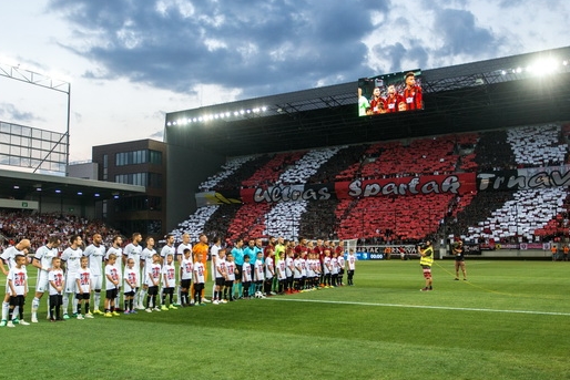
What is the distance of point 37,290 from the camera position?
13.3 metres

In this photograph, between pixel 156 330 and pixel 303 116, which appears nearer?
pixel 156 330

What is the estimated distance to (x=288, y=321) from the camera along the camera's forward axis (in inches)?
499

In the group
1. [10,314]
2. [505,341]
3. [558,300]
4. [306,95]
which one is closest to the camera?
[505,341]

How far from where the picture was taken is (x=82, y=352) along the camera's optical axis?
9180mm

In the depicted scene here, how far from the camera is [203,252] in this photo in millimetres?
16495

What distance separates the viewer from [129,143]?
63.2m

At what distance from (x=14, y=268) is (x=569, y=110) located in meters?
54.4

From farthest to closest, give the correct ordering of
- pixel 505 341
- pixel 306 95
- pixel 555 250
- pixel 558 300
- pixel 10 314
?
pixel 306 95 → pixel 555 250 → pixel 558 300 → pixel 10 314 → pixel 505 341

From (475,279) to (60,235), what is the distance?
43.5 m

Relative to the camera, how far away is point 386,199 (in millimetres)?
55960

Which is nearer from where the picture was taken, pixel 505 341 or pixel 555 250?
pixel 505 341

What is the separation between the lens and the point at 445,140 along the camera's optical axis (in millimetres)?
60084

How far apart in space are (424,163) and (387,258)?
1409cm

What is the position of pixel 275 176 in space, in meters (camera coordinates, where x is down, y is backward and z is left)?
(-1.54, -64.52, 1.09)

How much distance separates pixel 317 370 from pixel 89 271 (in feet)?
28.2

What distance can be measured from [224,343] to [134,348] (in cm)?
155

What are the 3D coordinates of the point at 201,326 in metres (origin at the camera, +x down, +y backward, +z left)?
(2.95, -12.02, 1.81)

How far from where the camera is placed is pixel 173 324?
12.4 metres

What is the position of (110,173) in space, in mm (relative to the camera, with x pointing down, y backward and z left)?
(-1930, -64536, 20256)

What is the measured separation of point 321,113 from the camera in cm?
5638

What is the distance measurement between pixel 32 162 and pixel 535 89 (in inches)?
1757

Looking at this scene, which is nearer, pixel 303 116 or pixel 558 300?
pixel 558 300
